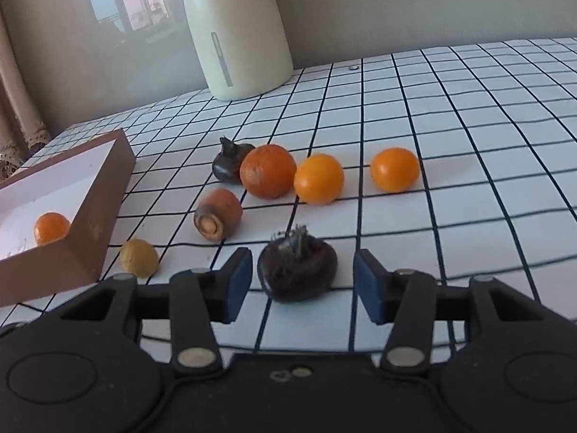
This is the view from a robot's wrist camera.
Input: Would a 80 mm slot accommodate the dark brown stemmed fruit widthwise? Reply YES or NO.
Output: YES
Input: Identify whichever of the checked tablecloth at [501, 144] and the dark brown stemmed fruit lies farther from the camera.
Output: the checked tablecloth
Input: What is the direct line distance between the checked tablecloth and the dark brown stemmed fruit at [296, 277]?
Output: roughly 197 mm
